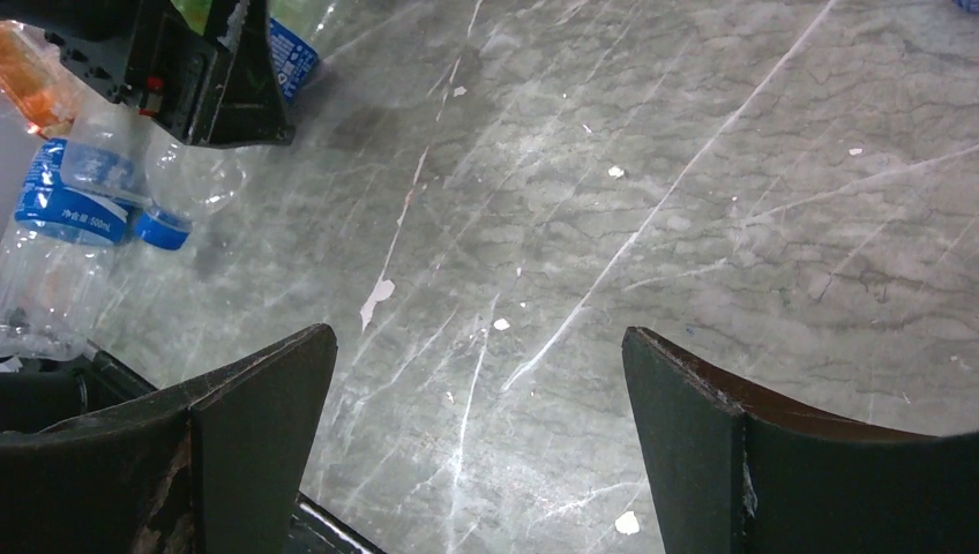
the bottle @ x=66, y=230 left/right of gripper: Left.
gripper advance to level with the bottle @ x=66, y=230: 190 mm.
